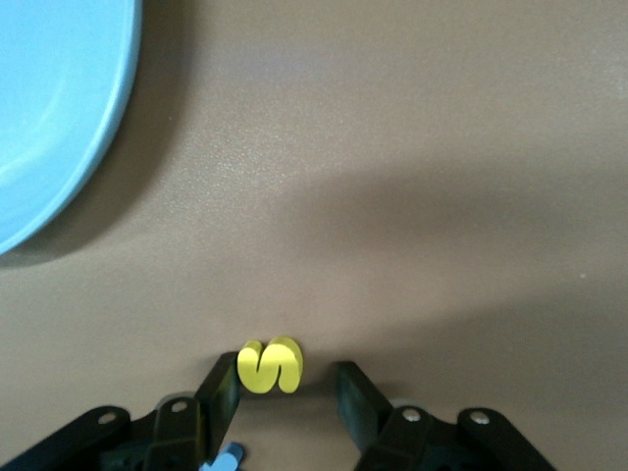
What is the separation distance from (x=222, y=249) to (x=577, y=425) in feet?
0.49

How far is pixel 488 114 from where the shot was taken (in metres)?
0.13

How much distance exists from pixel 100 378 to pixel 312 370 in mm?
93

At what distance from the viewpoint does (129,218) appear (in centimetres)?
15.2

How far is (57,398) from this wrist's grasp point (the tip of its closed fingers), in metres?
0.10

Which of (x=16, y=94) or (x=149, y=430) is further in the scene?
(x=16, y=94)

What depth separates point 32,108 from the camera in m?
0.15

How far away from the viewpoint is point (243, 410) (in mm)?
157

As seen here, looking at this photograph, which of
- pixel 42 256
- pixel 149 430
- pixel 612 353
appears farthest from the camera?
pixel 42 256

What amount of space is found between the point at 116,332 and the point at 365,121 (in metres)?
0.13

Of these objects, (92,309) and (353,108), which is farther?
(92,309)

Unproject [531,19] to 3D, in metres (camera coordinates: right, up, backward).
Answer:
(0.072, 0.073, -0.126)

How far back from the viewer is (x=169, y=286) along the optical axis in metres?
0.15

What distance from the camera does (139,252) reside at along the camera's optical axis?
154 millimetres

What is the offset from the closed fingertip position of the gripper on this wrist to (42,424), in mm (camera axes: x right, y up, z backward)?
(-112, -25, -6)

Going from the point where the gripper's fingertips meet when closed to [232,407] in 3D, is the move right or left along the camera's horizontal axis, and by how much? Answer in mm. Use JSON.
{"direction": "left", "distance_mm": 23}

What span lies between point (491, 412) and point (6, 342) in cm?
19.6

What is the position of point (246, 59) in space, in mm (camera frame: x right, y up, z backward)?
(-26, 66, -139)

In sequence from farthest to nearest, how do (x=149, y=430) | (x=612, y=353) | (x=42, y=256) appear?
(x=42, y=256) → (x=612, y=353) → (x=149, y=430)

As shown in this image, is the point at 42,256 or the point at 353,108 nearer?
the point at 353,108

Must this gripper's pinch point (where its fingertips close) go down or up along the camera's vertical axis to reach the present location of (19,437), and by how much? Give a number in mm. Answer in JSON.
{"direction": "down", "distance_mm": 31}

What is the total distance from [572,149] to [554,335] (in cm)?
6.7

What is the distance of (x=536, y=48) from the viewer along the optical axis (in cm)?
12.7

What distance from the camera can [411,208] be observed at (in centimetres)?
13.9

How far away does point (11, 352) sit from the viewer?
16.7 centimetres

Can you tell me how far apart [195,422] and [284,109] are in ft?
0.35

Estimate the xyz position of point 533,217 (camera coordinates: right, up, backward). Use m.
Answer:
(0.077, 0.007, -0.134)
